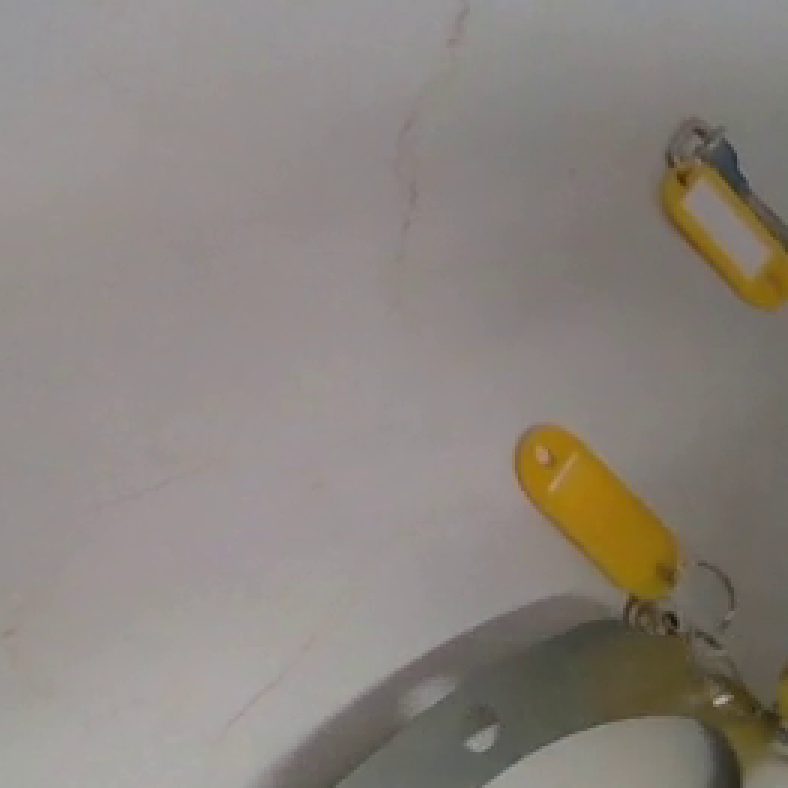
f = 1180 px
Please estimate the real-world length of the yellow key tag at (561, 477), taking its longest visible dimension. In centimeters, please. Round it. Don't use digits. Five centimetres
